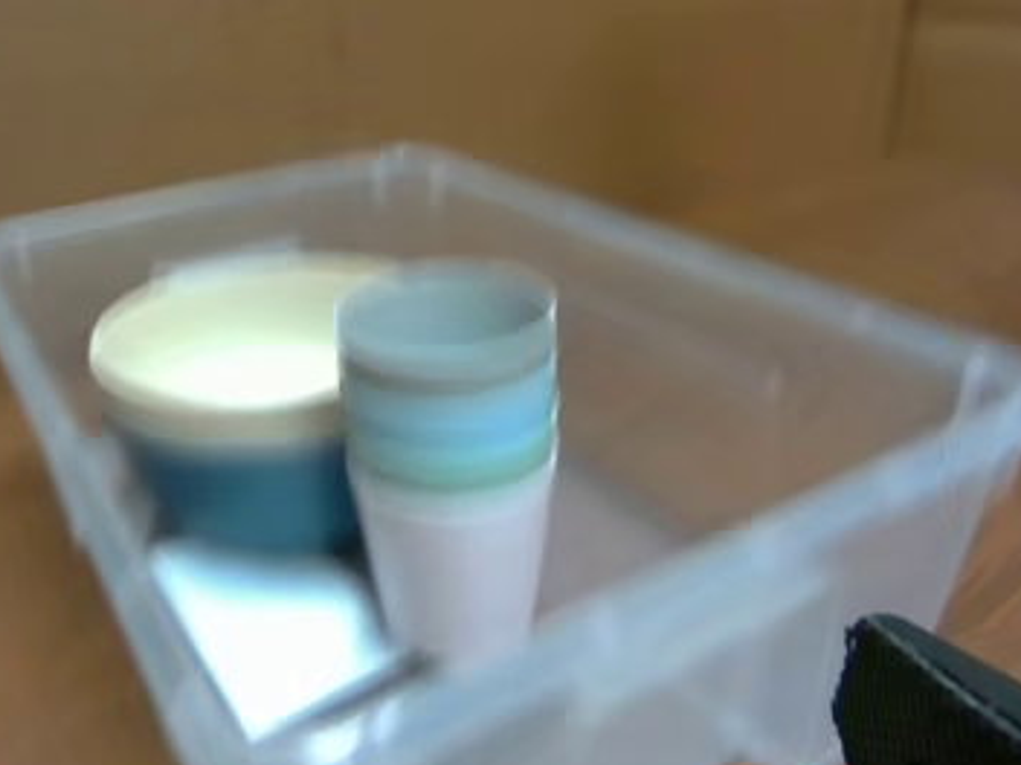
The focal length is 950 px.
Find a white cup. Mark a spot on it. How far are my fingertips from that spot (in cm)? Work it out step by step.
Where the fingertips would meet: pixel (375, 646), depth: about 9.5 cm
White cup: pixel (453, 543), depth: about 32.3 cm
Ahead = object depth - fingertip depth = 32.3 - 9.5 = 22.8 cm
Right of the fingertips: about 2.5 cm
Down from the fingertips: about 4.5 cm
Straight-line distance = sqrt(ahead^2 + right^2 + down^2) = sqrt(22.8^2 + 2.5^2 + 4.5^2) = 23.4 cm
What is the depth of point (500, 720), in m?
0.193
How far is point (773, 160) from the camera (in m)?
0.944
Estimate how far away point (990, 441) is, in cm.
26.0
